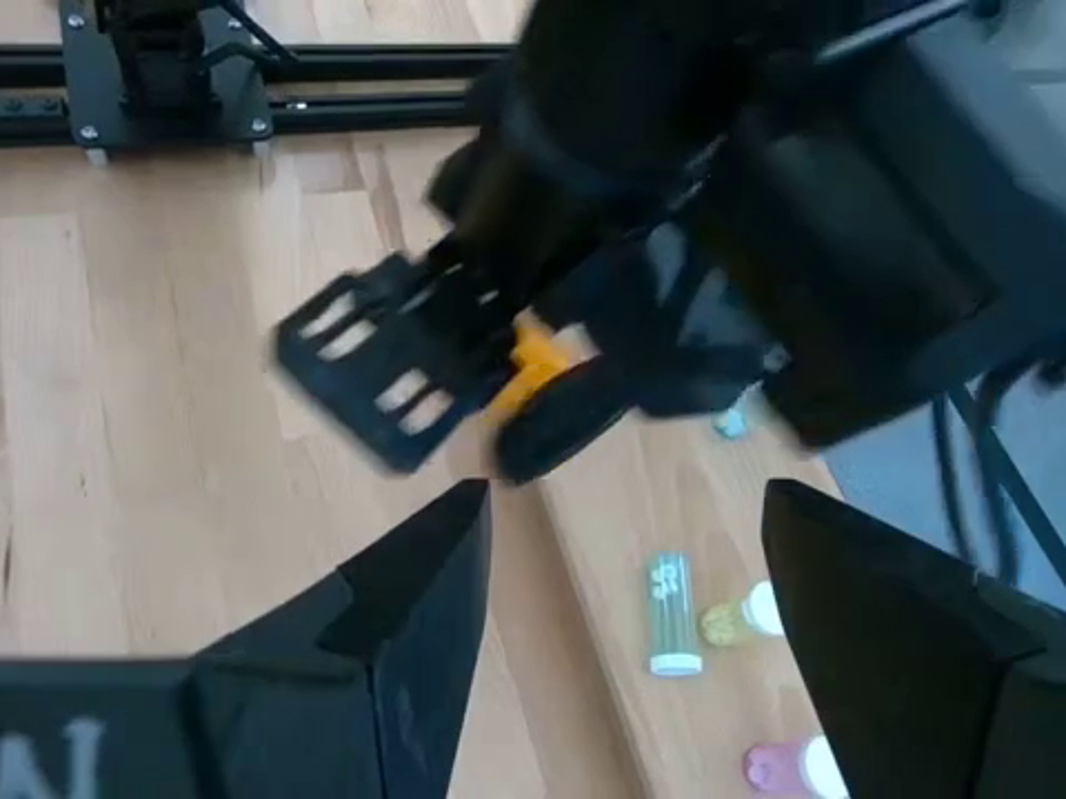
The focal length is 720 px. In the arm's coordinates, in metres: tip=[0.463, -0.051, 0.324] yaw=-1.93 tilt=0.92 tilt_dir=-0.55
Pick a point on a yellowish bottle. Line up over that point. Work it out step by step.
Yellowish bottle: at (736, 622)
Where the gripper would land: (418, 727)
Error right in the image ≈ 0.170 m
Error up in the image ≈ 0.055 m
Image right, in the arm's axes = (cos(yaw), sin(yaw)) = (cos(-1.93), sin(-1.93)) = (-0.352, -0.936)
Image up, in the arm's axes = (-sin(yaw), cos(yaw)) = (0.936, -0.352)
Move = error right × image right + error up × image up = 0.170 × (-0.352, -0.936) + 0.055 × (0.936, -0.352) = (-0.008, -0.178) m
Target = tip + move = (0.463, -0.051) + (-0.008, -0.178) = (0.455, -0.229) m
Distance to move = √((-0.008)² + (-0.178)²) = 0.178 m
Lined up before the move (within 0.02 m)? 0.178 ≥ 0.02, so no
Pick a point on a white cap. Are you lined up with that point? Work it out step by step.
White cap: at (680, 664)
Where the gripper would land: (418, 727)
Error right in the image ≈ 0.135 m
Error up in the image ≈ 0.031 m
Image right, in the arm's axes = (cos(yaw), sin(yaw)) = (cos(-1.93), sin(-1.93)) = (-0.352, -0.936)
Image up, in the arm's axes = (-sin(yaw), cos(yaw)) = (0.936, -0.352)
Move = error right × image right + error up × image up = 0.135 × (-0.352, -0.936) + 0.031 × (0.936, -0.352) = (-0.019, -0.137) m
Target = tip + move = (0.463, -0.051) + (-0.019, -0.137) = (0.444, -0.188) m
Distance to move = √((-0.019)² + (-0.137)²) = 0.138 m
Lined up (within 0.02 m)? 0.138 ≥ 0.02, so no
